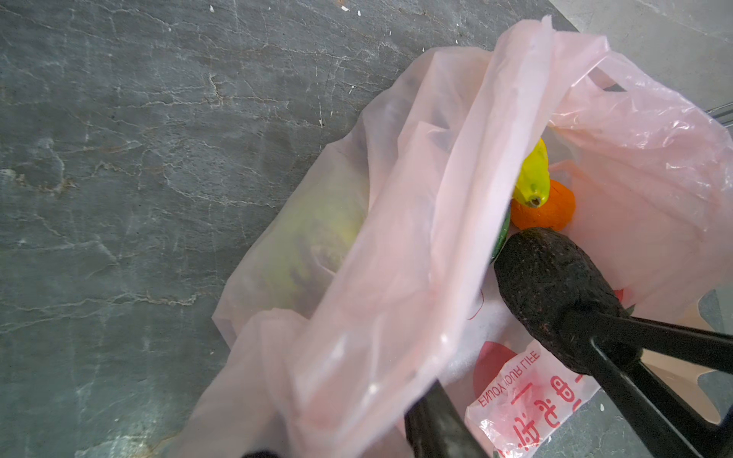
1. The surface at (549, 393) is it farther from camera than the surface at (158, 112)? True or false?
True
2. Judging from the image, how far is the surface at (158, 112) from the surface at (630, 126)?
30.3 cm
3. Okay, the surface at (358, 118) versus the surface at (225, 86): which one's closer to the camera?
The surface at (225, 86)
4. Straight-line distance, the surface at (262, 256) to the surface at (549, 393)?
21.8 cm
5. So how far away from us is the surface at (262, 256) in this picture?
16.0 cm
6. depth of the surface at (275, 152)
17.7 cm
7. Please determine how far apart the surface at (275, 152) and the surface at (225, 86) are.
5.1 cm
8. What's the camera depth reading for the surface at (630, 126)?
17.3 cm
